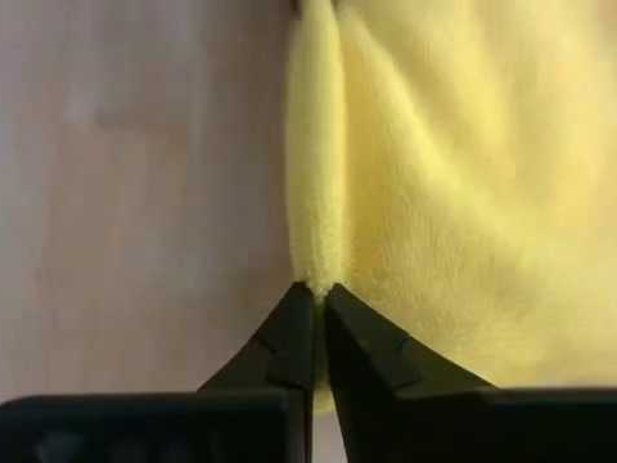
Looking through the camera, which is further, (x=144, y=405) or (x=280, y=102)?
(x=280, y=102)

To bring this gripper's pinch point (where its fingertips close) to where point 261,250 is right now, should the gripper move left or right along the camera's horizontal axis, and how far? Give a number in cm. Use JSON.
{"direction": "left", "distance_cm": 2.1}

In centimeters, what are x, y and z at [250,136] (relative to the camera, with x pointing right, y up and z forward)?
(-2.0, 3.2, 14.2)

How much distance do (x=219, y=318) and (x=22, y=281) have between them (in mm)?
62

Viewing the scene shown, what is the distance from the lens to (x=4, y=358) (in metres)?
0.121

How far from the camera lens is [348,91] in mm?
141

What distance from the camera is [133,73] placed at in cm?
13.9

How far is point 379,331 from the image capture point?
7.9 centimetres

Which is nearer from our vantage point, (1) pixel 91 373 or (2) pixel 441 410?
(2) pixel 441 410

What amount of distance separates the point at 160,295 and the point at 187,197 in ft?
0.107

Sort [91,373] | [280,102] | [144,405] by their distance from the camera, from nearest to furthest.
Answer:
[144,405] < [91,373] < [280,102]

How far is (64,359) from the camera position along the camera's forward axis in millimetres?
123

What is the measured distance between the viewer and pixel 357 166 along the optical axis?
13.5 centimetres

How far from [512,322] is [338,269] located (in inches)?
2.62

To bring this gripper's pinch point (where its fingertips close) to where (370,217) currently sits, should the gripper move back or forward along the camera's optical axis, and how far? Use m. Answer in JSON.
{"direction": "forward", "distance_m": 0.022}

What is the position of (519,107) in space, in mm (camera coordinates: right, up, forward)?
(77, 45, 156)

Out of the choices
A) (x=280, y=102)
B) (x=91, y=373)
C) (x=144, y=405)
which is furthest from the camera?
(x=280, y=102)

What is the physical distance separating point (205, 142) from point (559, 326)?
135mm

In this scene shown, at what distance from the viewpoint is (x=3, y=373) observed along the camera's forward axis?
4.72 inches

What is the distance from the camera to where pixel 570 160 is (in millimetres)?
157

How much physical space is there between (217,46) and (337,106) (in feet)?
0.161

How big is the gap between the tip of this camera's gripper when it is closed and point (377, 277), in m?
0.024

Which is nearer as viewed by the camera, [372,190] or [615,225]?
[372,190]

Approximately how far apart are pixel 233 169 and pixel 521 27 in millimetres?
121

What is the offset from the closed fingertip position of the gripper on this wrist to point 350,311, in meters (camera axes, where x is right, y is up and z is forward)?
(0.004, 0.002, -0.021)

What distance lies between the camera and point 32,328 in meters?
0.123

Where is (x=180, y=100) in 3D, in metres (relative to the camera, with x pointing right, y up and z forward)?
(-0.044, 0.044, 0.140)
